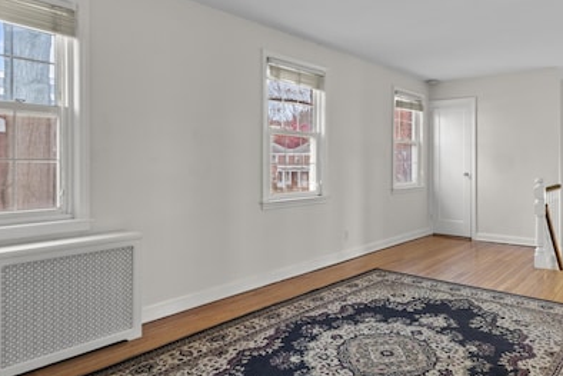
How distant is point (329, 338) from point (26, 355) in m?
1.75

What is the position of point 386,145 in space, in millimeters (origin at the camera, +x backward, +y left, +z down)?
(-5809, -1438, -584)

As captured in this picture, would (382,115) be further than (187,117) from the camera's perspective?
Yes

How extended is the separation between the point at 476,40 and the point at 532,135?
6.93 ft

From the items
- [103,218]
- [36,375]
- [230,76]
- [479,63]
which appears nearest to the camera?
[36,375]

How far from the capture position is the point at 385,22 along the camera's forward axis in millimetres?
3921

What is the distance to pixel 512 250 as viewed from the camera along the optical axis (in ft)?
17.9

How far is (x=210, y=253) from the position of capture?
384 centimetres

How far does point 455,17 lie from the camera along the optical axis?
3714 mm

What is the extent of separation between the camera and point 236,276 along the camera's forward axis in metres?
4.04

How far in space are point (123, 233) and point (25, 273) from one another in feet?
1.93

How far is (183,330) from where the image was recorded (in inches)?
127

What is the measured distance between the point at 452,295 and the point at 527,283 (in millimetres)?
896

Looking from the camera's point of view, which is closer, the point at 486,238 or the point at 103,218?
the point at 103,218

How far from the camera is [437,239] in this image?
6.35 meters

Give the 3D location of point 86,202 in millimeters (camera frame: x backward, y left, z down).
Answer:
(-3098, 1263, 86)

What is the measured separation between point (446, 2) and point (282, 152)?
2100 mm

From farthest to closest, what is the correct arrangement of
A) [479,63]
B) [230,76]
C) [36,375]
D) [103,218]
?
[479,63] > [230,76] > [103,218] > [36,375]

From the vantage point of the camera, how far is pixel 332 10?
145 inches

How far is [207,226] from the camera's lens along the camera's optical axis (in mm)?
3821

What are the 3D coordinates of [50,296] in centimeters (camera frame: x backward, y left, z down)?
(-276, 131, 62)

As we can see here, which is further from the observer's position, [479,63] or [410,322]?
[479,63]

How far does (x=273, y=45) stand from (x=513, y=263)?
357 cm
